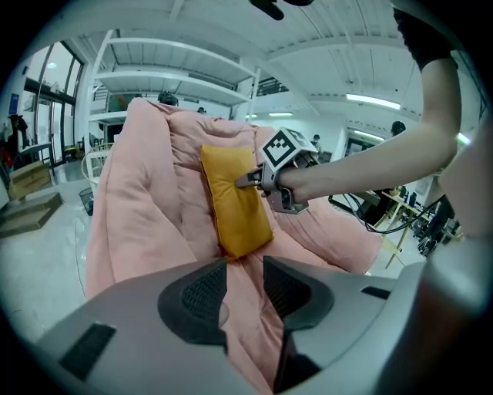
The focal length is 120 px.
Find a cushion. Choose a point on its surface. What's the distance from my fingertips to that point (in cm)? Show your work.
Where the fingertips would meet: pixel (254, 253), depth ~ 11.0 cm
Cushion: pixel (236, 204), depth ~ 31.9 cm
Forward = object depth - fingertip depth = 31.9 - 11.0 = 20.9 cm
Right of the fingertips ~ -3.6 cm
Down from the fingertips ~ -3.8 cm
Total distance = sqrt(forward**2 + right**2 + down**2) = sqrt(20.9**2 + (-3.6)**2 + (-3.8)**2) = 21.5 cm
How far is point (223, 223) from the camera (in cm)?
31.3
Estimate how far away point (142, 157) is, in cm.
18.3
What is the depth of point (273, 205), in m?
0.24
